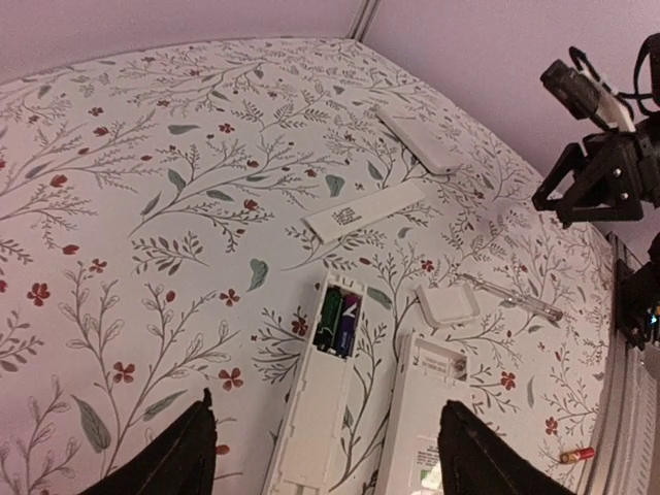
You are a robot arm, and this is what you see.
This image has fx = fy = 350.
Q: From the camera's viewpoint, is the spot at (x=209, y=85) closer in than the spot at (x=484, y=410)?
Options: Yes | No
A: No
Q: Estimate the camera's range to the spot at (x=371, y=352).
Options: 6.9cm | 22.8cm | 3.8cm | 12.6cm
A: 22.8cm
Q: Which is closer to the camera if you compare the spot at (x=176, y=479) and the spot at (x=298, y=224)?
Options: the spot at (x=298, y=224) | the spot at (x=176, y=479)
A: the spot at (x=176, y=479)
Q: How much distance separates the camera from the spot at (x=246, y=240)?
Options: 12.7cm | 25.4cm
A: 25.4cm
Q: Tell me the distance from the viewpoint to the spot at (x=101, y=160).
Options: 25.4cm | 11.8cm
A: 25.4cm
